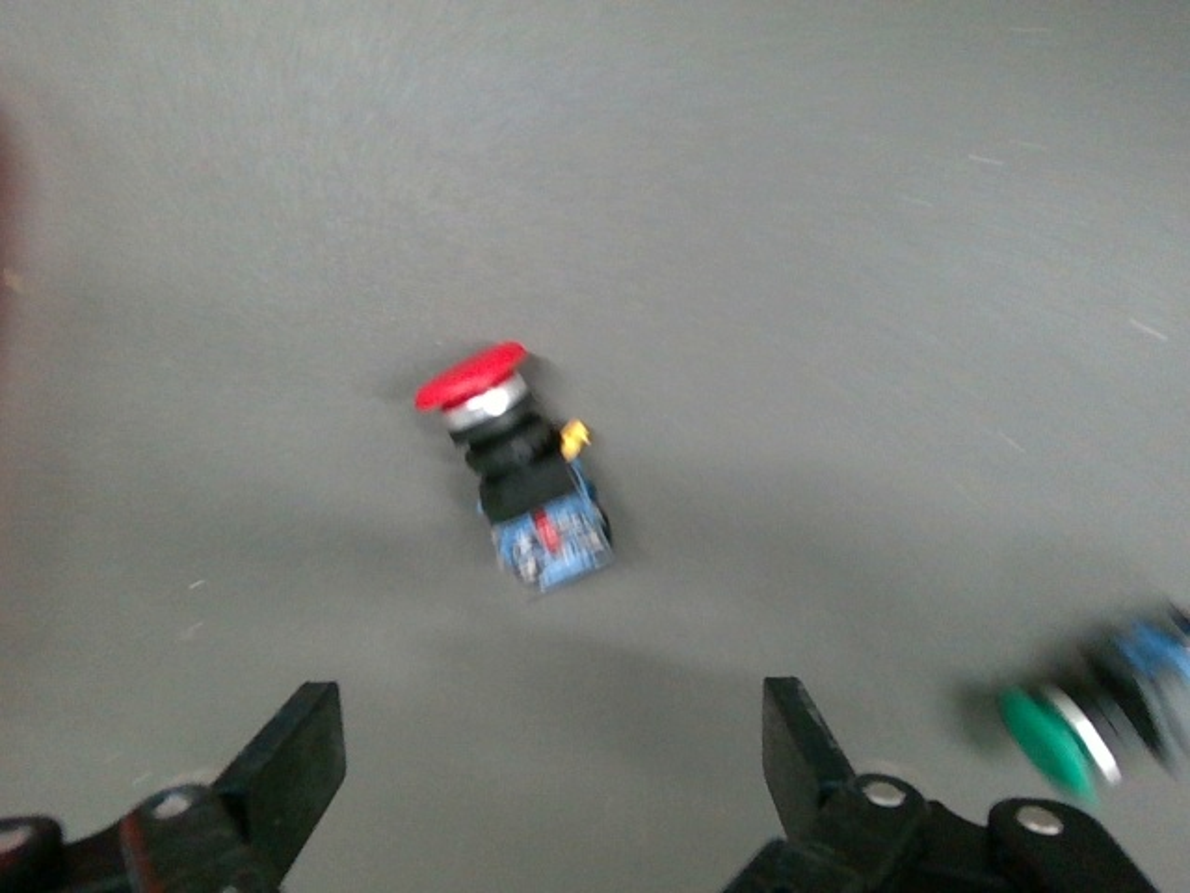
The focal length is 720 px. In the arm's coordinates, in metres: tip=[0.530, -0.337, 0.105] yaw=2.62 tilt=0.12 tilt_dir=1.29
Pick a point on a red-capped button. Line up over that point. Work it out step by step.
Red-capped button: pixel (489, 367)
Going straight down, the gripper lands at: (565, 567)
Error right in the picture ≈ -0.020 m
Error up in the picture ≈ 0.076 m
Picture right, in the arm's axes = (cos(yaw), sin(yaw)) = (cos(2.62), sin(2.62)) = (-0.867, 0.498)
Picture up, in the arm's axes = (-sin(yaw), cos(yaw)) = (-0.498, -0.867)
Move = error right × picture right + error up × picture up = -0.020 × (-0.867, 0.498) + 0.076 × (-0.498, -0.867) = (-0.021, -0.076) m
New position = tip + move = (0.530, -0.337) + (-0.021, -0.076) = (0.509, -0.413) m
Length of the move = √((-0.021)² + (-0.076)²) = 0.079 m
Lined up before moving (within 0.02 m)? 0.079 ≥ 0.02, so no
